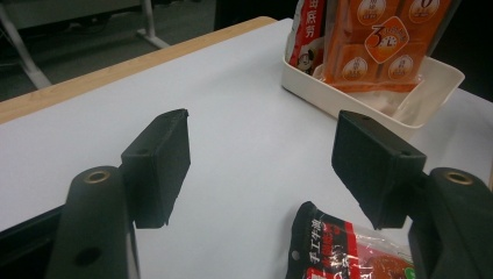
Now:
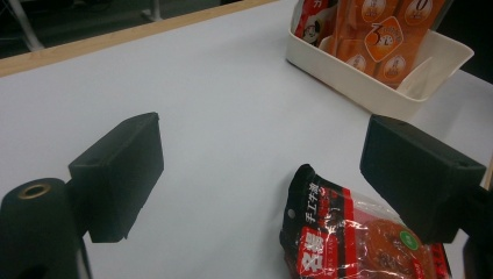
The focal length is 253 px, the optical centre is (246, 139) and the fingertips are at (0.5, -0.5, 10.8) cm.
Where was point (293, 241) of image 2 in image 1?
out of view
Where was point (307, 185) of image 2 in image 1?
[309, 222]
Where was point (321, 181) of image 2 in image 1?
[323, 217]
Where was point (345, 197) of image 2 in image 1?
[348, 232]
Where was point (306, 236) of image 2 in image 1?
[311, 278]
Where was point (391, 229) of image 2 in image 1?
[395, 266]
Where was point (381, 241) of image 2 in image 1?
out of view
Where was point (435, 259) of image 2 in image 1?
out of view
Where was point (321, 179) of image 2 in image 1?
[323, 214]
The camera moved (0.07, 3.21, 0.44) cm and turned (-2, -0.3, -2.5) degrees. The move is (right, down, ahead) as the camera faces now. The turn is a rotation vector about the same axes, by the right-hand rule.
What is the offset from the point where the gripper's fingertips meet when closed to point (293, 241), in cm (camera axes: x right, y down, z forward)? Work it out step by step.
In image 1: out of view, so can't triangulate
Depth by eye ~ 21.1 cm
Right of the camera = (x - centre x) * depth / focal length = (293 - 246) * 21.1 / 253 = 3.9 cm
Down from the camera = (y - centre y) * depth / focal length = (241 - 139) * 21.1 / 253 = 8.5 cm
From the fingertips = (right, down, depth) - fingertips = (3.9, 8.5, 21.1) - (0.5, -0.5, 10.8) = (3.4, 9.0, 10.3) cm
Would the fingertips close on that exact spot? no
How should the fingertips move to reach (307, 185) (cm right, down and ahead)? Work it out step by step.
In image 1: (309, 222)
Lens distortion: small
Without the rotation = (309, 222) rotated by (2, 0.3, 2.5) degrees = (306, 215)
Disparity in y = 215 - 185 = 30 px
Pixels from centre = 215 - 139 = 76 px
Depth = (focal length * move down - pixels from centre * move ahead) / disparity = (253 * 3.21 - 76 * 0.44) / 30 = (812.13 - 33.44) / 30 = 778.69 / 30 = 26.0 cm
Right of the camera = (x - centre x) * depth / focal length = (307 - 246) * 26.0 / 253 = 6.3 cm
Down from the camera = (y - centre y) * depth / focal length = (185 - 139) * 26.0 / 253 = 4.7 cm
From the fingertips = (right, down, depth) - fingertips = (6.3, 4.7, 26.0) - (0.5, -0.5, 10.8) = (5.8, 5.2, 15.2) cm
Would the fingertips close on that exact spot? no
